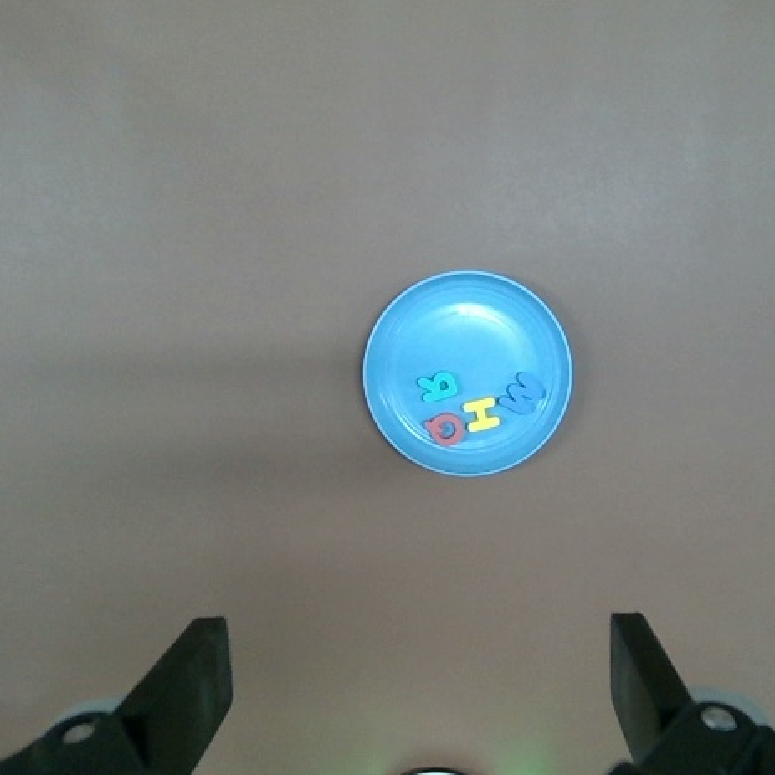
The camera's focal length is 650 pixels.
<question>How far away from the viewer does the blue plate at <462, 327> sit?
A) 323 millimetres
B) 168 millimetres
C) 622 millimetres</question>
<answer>C) 622 millimetres</answer>
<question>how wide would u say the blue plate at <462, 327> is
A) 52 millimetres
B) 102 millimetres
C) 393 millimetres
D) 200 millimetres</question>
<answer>D) 200 millimetres</answer>
